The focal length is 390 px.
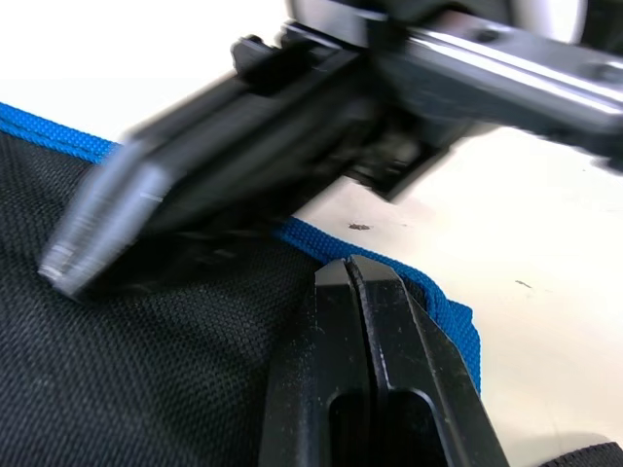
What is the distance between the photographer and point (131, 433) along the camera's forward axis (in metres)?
0.067

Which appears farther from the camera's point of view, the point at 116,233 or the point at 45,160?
the point at 45,160

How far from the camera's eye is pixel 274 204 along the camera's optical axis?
8.6 centimetres

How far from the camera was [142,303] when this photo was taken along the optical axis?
0.079 meters

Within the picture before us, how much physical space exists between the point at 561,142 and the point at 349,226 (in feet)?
0.223

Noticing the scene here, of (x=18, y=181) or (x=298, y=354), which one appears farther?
(x=18, y=181)

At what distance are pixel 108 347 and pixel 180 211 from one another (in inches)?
1.14

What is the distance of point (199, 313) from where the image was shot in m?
0.082

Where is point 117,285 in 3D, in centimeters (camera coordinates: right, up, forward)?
(-3.7, -1.0, 7.2)

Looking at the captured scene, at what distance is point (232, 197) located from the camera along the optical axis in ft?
0.247

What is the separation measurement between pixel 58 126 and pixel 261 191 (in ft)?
0.217

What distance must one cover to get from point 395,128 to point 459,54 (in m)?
0.030

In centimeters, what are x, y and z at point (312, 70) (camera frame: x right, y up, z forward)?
(0.0, 3.5, 8.3)

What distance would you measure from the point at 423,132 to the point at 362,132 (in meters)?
0.016

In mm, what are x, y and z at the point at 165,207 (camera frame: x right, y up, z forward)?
(-26, 4, 69)

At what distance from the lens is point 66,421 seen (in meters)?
0.065

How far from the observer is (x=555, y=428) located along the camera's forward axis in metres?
0.102

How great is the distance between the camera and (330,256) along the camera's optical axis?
10.4 centimetres

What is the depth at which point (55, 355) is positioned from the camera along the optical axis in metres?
0.069

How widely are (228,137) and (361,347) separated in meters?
0.045

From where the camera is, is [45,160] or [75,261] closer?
[75,261]
